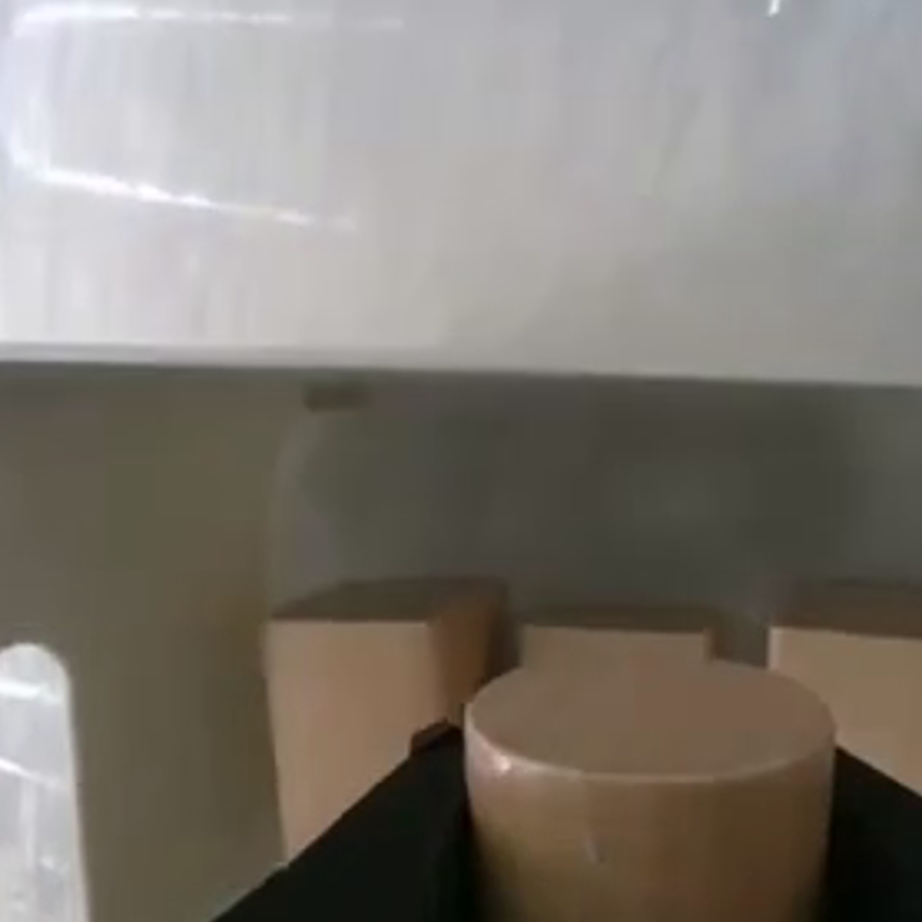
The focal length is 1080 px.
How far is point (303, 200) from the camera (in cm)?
18.5
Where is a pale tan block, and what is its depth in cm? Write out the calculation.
Position in the image: (582, 635)
Endpoints: (519, 636), (718, 636)
Apparent size = 718 - 519 = 199 px
Physical size: about 3.3 cm
Distance = focal length * physical size / apparent size = 1080 * 3.3 / 199 = 17.9 cm
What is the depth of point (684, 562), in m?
0.18
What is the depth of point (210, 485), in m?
0.18
